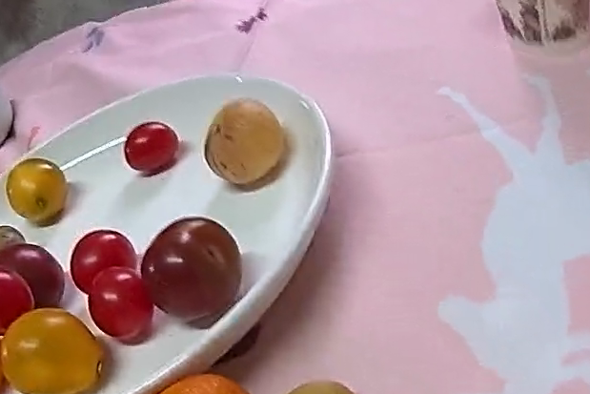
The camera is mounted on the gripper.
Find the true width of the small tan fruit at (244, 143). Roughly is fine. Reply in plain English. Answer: The true width of the small tan fruit at (244, 143) is 39 mm.
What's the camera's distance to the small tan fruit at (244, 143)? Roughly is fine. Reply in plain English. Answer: The camera sees the small tan fruit at (244, 143) at a depth of 274 mm.
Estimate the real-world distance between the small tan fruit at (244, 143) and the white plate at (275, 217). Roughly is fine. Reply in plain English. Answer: The small tan fruit at (244, 143) and the white plate at (275, 217) are 39 mm apart.
